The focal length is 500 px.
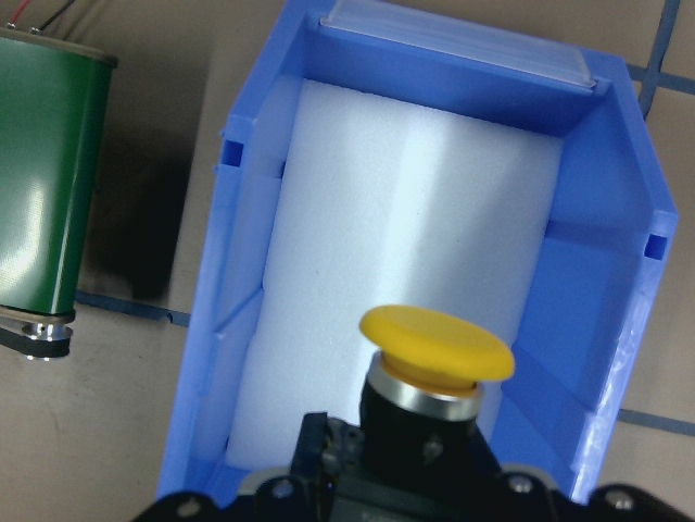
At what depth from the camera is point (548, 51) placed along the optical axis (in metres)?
0.288

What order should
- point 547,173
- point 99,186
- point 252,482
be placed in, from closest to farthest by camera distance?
point 252,482, point 547,173, point 99,186

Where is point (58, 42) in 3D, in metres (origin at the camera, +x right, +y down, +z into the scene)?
(-0.164, -0.119, 0.276)

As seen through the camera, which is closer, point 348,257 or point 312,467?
point 312,467

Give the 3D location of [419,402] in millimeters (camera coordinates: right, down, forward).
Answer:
(17, 37, 127)

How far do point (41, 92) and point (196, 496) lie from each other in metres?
0.264

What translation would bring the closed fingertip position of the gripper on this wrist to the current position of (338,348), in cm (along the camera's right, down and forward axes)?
(-2.1, 0.1, 18.0)

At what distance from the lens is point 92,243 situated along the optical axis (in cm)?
35.9

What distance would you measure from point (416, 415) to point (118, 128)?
313 mm

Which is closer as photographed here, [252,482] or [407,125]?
[252,482]

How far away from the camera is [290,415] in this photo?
0.345 meters

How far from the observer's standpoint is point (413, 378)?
0.438 ft

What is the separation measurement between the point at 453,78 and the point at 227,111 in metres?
0.156

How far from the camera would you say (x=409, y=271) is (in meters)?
0.332

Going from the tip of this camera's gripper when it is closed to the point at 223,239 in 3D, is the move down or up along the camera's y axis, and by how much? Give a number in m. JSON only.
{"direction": "up", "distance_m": 0.068}

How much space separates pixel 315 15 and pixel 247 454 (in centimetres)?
28.5

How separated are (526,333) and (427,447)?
0.218 metres

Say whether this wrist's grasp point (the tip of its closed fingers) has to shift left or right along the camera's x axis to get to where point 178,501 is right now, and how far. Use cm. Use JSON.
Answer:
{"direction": "left", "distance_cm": 4.8}

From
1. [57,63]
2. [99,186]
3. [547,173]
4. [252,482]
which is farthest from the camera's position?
[99,186]

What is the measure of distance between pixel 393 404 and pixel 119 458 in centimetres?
33.4

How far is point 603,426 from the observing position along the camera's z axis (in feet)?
0.760

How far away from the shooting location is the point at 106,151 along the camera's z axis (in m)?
0.351

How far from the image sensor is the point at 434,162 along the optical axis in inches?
12.79

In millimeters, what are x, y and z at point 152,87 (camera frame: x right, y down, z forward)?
(-139, -117, 346)

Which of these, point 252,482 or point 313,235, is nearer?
point 252,482

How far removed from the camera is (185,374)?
0.750ft

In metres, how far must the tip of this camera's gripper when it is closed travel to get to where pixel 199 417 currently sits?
0.115
